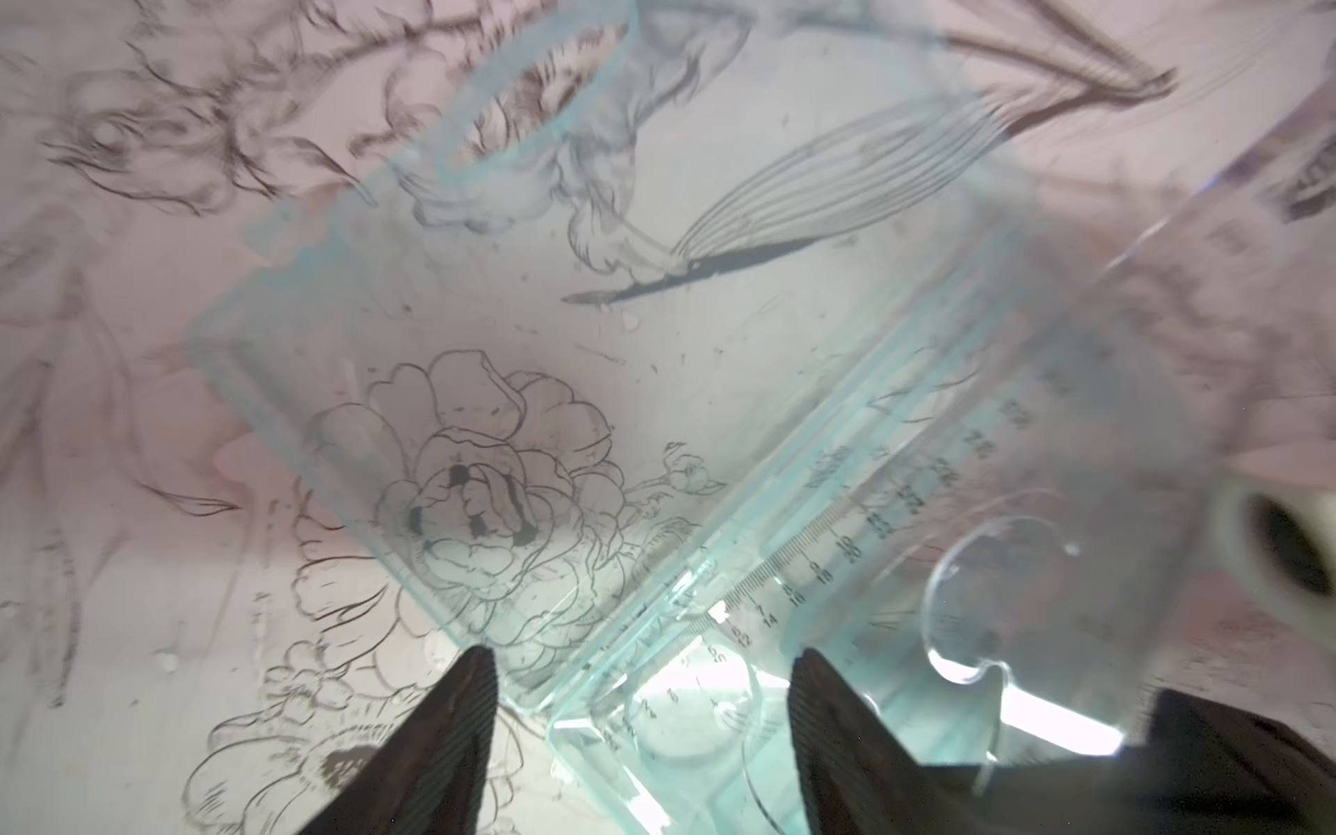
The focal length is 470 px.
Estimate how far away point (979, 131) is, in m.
0.18
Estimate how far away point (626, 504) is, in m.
0.16
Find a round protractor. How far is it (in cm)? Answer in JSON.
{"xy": [689, 711], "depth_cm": 16.4}
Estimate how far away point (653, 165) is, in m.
0.17
